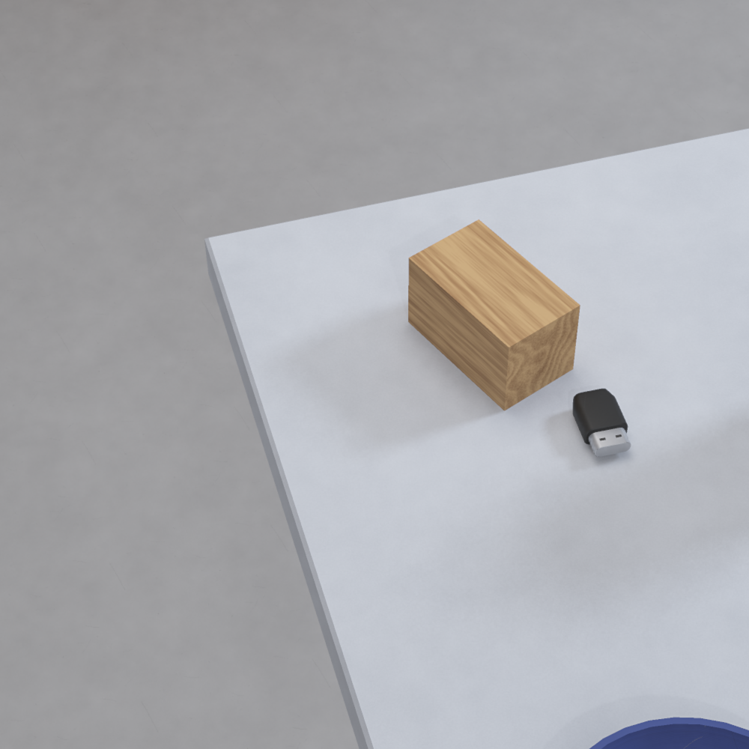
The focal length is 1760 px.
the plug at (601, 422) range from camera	83.2cm
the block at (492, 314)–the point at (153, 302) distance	135.0cm
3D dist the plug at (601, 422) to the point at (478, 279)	9.1cm
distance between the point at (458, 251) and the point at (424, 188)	142.6cm
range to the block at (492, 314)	83.3cm
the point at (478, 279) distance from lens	84.9cm
